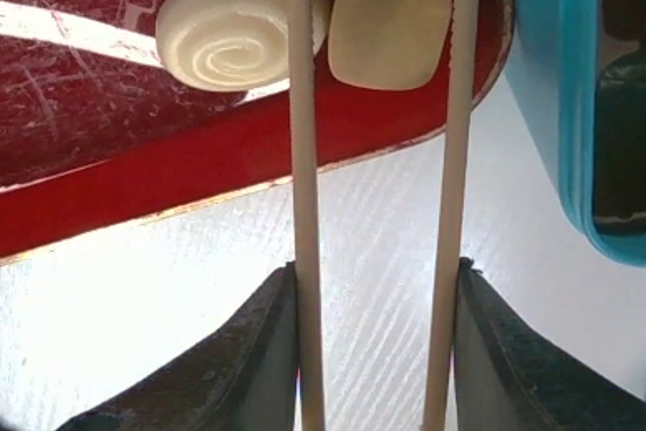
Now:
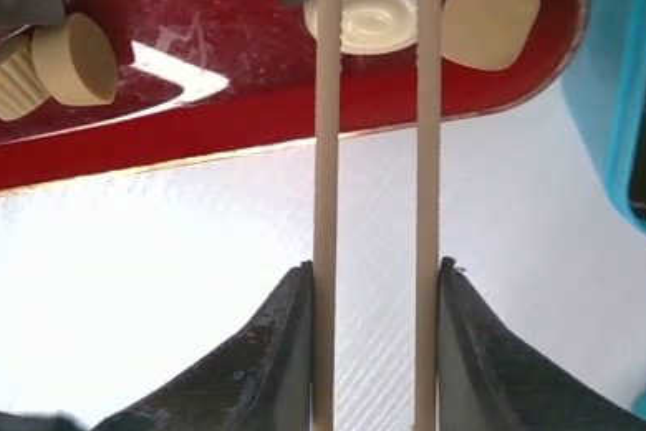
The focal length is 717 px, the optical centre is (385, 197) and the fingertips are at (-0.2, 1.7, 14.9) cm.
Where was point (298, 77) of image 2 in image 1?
[177, 123]
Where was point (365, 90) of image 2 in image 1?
[250, 132]
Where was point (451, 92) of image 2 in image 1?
[359, 122]
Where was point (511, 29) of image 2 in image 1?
[423, 37]
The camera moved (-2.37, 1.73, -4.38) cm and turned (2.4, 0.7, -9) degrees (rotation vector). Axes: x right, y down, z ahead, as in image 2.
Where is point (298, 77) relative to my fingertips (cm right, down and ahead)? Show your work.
Match in image 1: (177, 123)
Lens distortion: small
With the camera's turn undone = (177, 123) rotated by (-2.4, -0.7, 9) degrees = (180, 121)
Shift in x = 180 - 298 = -118 px
Pixels from centre = 180 - 385 = -205 px
Depth = (focal length * move right - pixels from centre * move ahead) / shift = (717 * (-2.37) - (-205) * (-4.38)) / (-118) = (-1699.29 - 897.9) / (-118) = -2597.19 / (-118) = 22.0 cm
Right of the camera = (x - centre x) * depth / focal length = (298 - 385) * 22.0 / 717 = -2.7 cm
Down from the camera = (y - centre y) * depth / focal length = (77 - 197) * 22.0 / 717 = -3.7 cm
From the fingertips = (right, down, depth) - fingertips = (-2.7, -3.7, 22.0) - (-0.2, 1.7, 14.9) = (-2.5, -5.4, 7.1) cm
Is that point where the fingertips would close? no
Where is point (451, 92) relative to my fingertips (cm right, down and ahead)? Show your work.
Match in image 1: (359, 122)
Lens distortion: small
With the camera's turn undone = (359, 122) rotated by (-2.4, -0.7, 9) degrees = (360, 148)
Shift in x = 360 - 451 = -91 px
Pixels from centre = 360 - 385 = -25 px
Depth = (focal length * move right - pixels from centre * move ahead) / shift = (717 * (-2.37) - (-25) * (-4.38)) / (-91) = (-1699.29 - 109.5) / (-91) = -1808.79 / (-91) = 19.9 cm
Right of the camera = (x - centre x) * depth / focal length = (451 - 385) * 19.9 / 717 = 1.8 cm
Down from the camera = (y - centre y) * depth / focal length = (92 - 197) * 19.9 / 717 = -2.9 cm
From the fingertips = (right, down, depth) - fingertips = (1.8, -2.9, 19.9) - (-0.2, 1.7, 14.9) = (2.0, -4.6, 5.0) cm
Is that point where the fingertips would close? no
